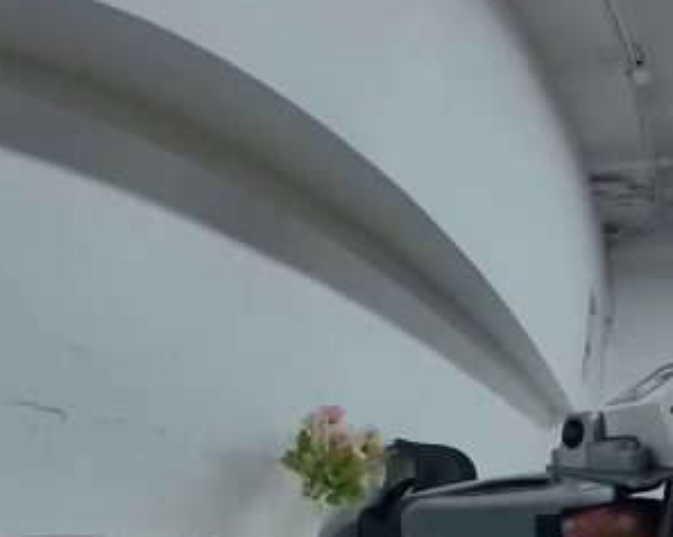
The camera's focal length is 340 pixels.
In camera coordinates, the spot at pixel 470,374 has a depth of 1245 mm.
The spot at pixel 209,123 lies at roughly 566 mm from the camera.
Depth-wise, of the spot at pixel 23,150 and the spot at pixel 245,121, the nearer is the spot at pixel 23,150.
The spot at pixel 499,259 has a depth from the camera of 978 mm.
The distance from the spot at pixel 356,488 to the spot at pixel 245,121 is 617 mm.
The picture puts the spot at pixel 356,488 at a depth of 493 mm.
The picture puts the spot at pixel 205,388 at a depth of 519 mm.
